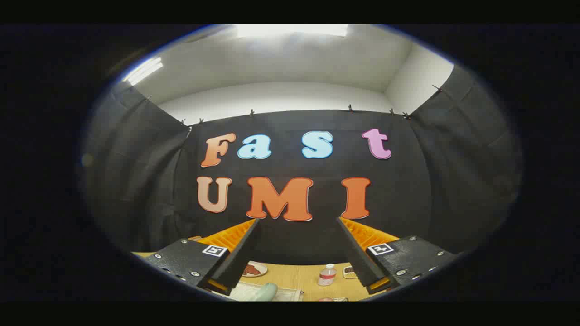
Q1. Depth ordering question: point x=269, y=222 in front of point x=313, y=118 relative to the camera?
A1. yes

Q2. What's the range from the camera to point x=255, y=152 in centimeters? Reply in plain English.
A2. Approximately 82.3cm.

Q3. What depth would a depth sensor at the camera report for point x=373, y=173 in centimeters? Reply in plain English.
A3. The depth is 72.7cm.

